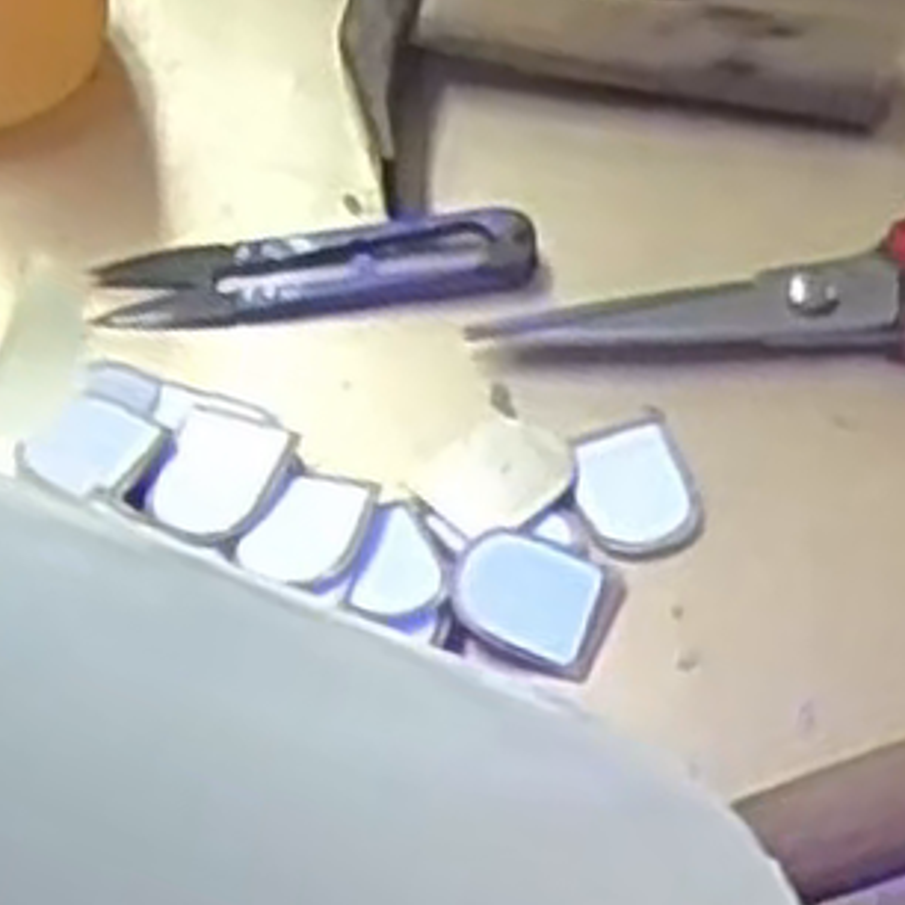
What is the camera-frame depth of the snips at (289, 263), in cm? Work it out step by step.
Edge pixels: (97, 315), (541, 255)
Actual size across the view ≈ 10.4 cm
Apparent size = √((541 - 97)² + (315 - 255)²) = 448 px
Focal length ≈ 2090 px
Depth = focal length × actual size / apparent size = 2090 × 10.4 / 448 = 48.5 cm
